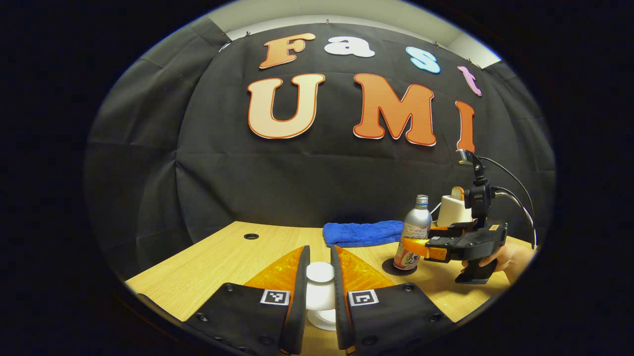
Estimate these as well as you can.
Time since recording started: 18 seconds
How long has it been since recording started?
18 seconds
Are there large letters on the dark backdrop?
Yes, there are large letters on the dark backdrop.
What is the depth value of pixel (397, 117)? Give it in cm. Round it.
51 centimeters
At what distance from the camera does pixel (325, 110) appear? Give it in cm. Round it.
53 centimeters
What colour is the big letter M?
The big letter M is orange.
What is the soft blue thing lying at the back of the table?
It is a folded blue towel or cloth.
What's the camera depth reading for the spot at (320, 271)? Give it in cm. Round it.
10 centimeters
